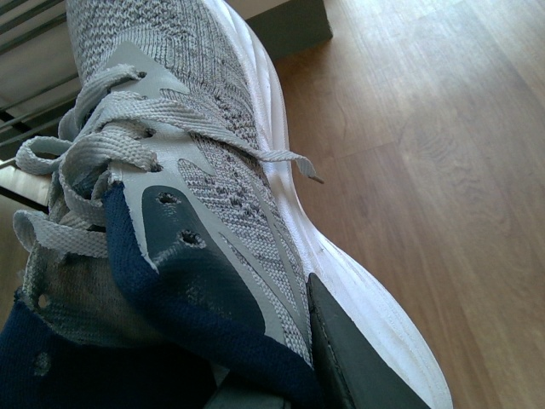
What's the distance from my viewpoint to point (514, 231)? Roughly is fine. 446 mm
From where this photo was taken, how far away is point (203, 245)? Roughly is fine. 68 mm
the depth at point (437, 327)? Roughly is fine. 438 mm
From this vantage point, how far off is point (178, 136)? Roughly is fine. 96 mm
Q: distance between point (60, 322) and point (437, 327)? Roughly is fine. 458 mm
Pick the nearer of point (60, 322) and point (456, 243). point (60, 322)
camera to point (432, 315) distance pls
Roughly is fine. 444 mm
